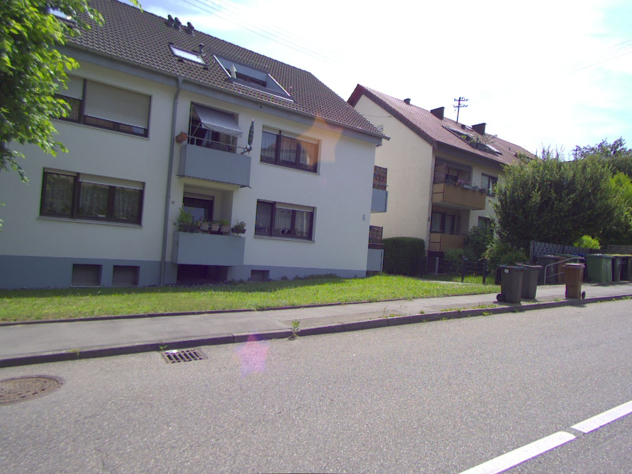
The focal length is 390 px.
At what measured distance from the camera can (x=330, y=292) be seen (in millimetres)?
8815

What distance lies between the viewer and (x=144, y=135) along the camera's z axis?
1192cm

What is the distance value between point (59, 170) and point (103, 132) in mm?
1648

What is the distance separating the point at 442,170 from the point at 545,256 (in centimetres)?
756

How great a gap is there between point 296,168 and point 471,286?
766cm

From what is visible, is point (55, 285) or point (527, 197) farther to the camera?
point (527, 197)

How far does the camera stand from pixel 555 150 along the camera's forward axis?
18.8 meters

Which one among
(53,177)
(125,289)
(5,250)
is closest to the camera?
(125,289)

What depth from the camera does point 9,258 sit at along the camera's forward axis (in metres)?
10.1

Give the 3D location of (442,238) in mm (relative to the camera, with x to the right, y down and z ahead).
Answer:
(6933, 76, 21665)

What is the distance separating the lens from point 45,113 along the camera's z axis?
726 centimetres

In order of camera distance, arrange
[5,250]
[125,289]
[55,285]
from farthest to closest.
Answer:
1. [5,250]
2. [55,285]
3. [125,289]

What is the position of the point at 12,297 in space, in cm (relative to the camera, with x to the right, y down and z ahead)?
(-521, 100, 647)

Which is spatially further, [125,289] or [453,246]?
[453,246]

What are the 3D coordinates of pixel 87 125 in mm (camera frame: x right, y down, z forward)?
(-6620, -3084, 11017)

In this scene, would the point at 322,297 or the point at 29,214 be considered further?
the point at 29,214

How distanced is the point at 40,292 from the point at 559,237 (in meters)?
19.9

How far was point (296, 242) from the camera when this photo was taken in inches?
603

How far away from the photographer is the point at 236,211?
13806 millimetres

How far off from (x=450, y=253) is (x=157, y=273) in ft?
47.8

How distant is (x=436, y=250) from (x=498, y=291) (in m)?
14.3

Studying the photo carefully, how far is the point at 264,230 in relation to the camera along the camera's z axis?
14760 millimetres

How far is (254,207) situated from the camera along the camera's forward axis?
1465 cm
